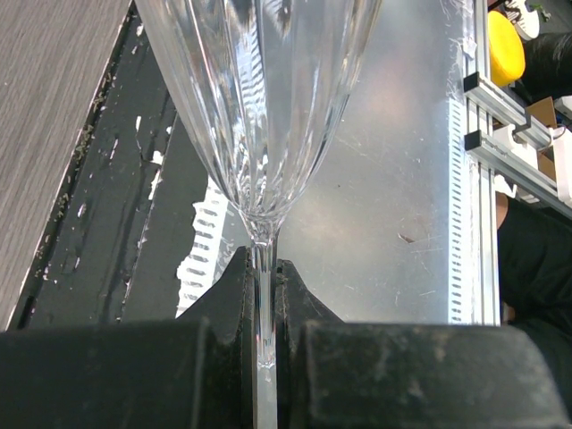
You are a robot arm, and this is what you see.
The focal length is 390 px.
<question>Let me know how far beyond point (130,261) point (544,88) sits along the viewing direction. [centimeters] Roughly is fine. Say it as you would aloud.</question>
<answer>two hundred fifty-three centimetres</answer>
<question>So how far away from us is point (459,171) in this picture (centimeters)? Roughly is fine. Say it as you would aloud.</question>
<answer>sixty centimetres</answer>
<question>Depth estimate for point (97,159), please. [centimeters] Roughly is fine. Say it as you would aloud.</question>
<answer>thirty-one centimetres</answer>
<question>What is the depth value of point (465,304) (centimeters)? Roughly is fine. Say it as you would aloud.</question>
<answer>fifty-four centimetres</answer>
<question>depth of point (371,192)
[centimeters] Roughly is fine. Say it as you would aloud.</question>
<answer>forty-eight centimetres</answer>
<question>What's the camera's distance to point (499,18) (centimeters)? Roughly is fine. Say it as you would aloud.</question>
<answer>one hundred eighty-five centimetres</answer>
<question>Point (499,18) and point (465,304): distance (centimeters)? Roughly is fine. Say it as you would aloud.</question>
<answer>one hundred eighty-six centimetres</answer>
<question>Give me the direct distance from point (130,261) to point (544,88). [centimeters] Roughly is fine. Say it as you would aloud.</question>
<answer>three hundred thirty-seven centimetres</answer>
